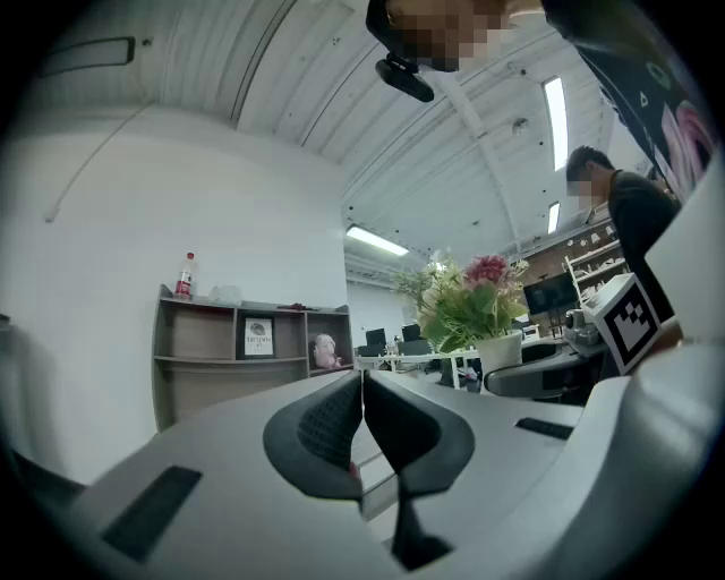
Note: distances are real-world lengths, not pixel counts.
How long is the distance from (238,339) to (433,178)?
10.063 ft

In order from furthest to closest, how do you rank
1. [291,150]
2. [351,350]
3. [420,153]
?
[420,153]
[291,150]
[351,350]

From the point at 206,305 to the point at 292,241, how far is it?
25.02 inches

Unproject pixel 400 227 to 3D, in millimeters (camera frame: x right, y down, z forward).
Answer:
(789, -1318, 3452)

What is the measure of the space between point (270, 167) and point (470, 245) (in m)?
4.997

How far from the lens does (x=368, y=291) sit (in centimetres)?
533.6

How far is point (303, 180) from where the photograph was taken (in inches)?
48.13

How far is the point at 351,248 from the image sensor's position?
3.950 meters

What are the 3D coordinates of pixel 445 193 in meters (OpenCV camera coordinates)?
(1.456, -1.699, 2.611)

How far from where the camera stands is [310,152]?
1406 millimetres

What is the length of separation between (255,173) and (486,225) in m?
4.610

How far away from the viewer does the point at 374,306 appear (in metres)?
5.263

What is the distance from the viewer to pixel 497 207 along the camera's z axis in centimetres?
288.6

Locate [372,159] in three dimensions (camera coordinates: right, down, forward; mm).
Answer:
(120, -1740, 1956)

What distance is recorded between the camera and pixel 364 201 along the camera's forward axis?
2693 millimetres

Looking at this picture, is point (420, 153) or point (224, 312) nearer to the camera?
point (224, 312)

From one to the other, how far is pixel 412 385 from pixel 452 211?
3.823m

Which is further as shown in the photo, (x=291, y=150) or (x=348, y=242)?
(x=348, y=242)

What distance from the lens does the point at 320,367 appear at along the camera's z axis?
2.636 ft

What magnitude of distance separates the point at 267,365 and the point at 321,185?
56.97 inches

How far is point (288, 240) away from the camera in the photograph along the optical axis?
0.993 metres

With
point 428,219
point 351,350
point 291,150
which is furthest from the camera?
point 428,219
